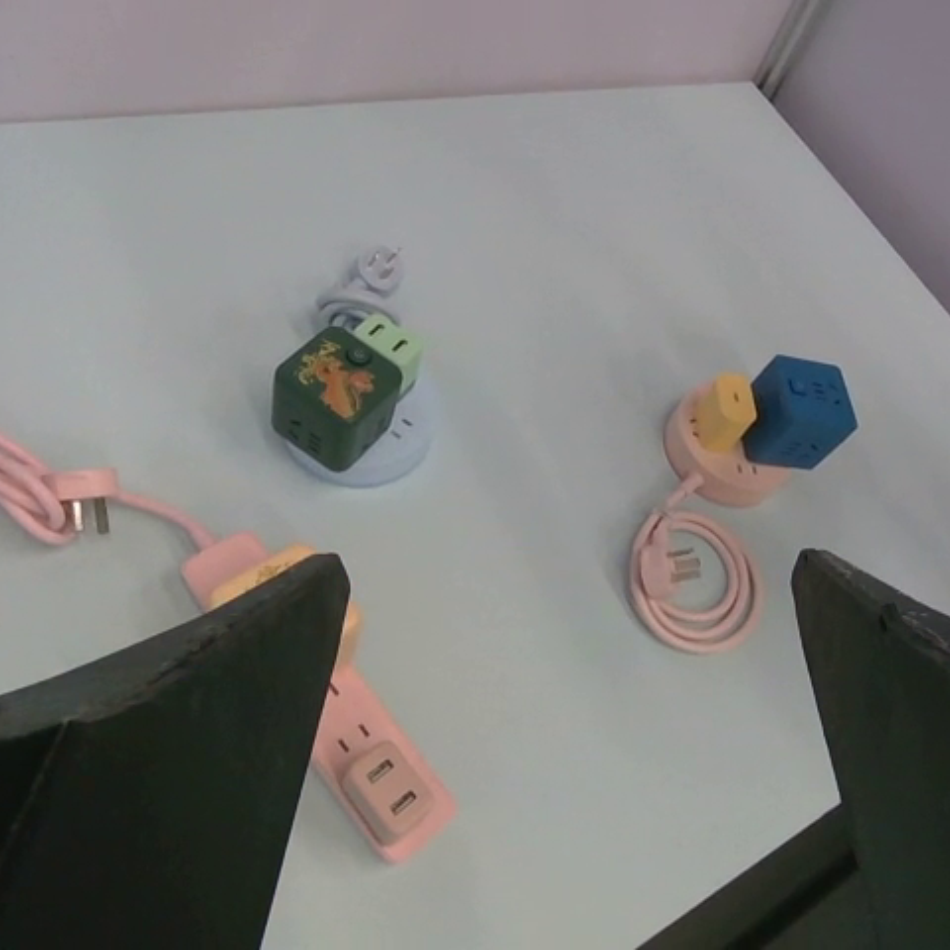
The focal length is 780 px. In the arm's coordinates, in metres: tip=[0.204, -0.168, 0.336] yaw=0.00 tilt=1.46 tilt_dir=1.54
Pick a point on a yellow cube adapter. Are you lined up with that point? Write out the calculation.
Yellow cube adapter: pixel (725, 414)
Where the gripper would land if it went straight down: (406, 825)
Offset right in the image ≈ 0.189 m
Offset up in the image ≈ 0.274 m
Image right, in the arm's axes = (cos(yaw), sin(yaw)) = (cos(0.00), sin(0.00)) = (1.000, 0.000)
Image up, in the arm's axes = (-sin(yaw), cos(yaw)) = (0.000, 1.000)
Move = offset right × image right + offset up × image up = 0.189 × (1.000, 0.000) + 0.274 × (0.000, 1.000) = (0.189, 0.274) m
New position = tip + move = (0.204, -0.168) + (0.189, 0.274) = (0.393, 0.106) m
Distance to move = √(0.189² + 0.274²) = 0.333 m
Lined up (within 0.02 m)? 0.333 ≥ 0.02, so no
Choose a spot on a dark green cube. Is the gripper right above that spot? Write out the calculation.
Dark green cube: pixel (335, 396)
Where the gripper would land if it went straight down: (406, 825)
Offset right in the image ≈ -0.071 m
Offset up in the image ≈ 0.212 m
Image right, in the arm's axes = (cos(yaw), sin(yaw)) = (cos(0.00), sin(0.00)) = (1.000, 0.000)
Image up, in the arm's axes = (-sin(yaw), cos(yaw)) = (0.000, 1.000)
Move = offset right × image right + offset up × image up = -0.071 × (1.000, 0.000) + 0.212 × (0.000, 1.000) = (-0.071, 0.212) m
New position = tip + move = (0.204, -0.168) + (-0.071, 0.212) = (0.133, 0.044) m
Distance to move = √((-0.071)² + 0.212²) = 0.224 m
Lined up (within 0.02 m)? 0.224 ≥ 0.02, so no
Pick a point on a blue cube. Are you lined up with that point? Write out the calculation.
Blue cube: pixel (804, 420)
Where the gripper would land if it went straight down: (406, 825)
Offset right in the image ≈ 0.240 m
Offset up in the image ≈ 0.265 m
Image right, in the arm's axes = (cos(yaw), sin(yaw)) = (cos(0.00), sin(0.00)) = (1.000, 0.000)
Image up, in the arm's axes = (-sin(yaw), cos(yaw)) = (0.000, 1.000)
Move = offset right × image right + offset up × image up = 0.240 × (1.000, 0.000) + 0.265 × (0.000, 1.000) = (0.240, 0.265) m
New position = tip + move = (0.204, -0.168) + (0.240, 0.265) = (0.444, 0.097) m
Distance to move = √(0.240² + 0.265²) = 0.358 m
Lined up (within 0.02 m)? 0.358 ≥ 0.02, so no
